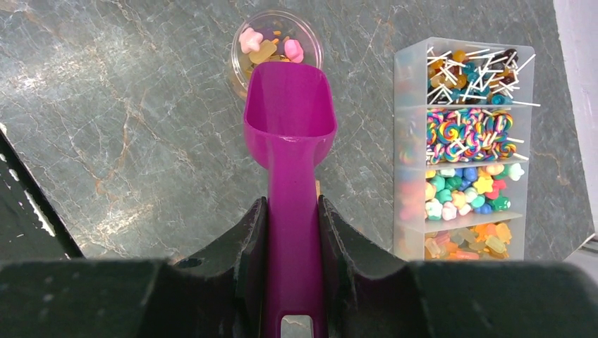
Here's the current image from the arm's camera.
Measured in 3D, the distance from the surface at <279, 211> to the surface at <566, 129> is 0.594 metres.
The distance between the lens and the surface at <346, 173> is 0.370 metres.
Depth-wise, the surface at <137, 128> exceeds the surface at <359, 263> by 0.215 metres.
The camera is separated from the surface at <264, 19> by 0.320 metres.
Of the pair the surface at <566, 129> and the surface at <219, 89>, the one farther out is the surface at <566, 129>.
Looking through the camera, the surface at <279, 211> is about 0.128 metres away.
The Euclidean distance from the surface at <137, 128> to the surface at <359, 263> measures 0.280 metres.
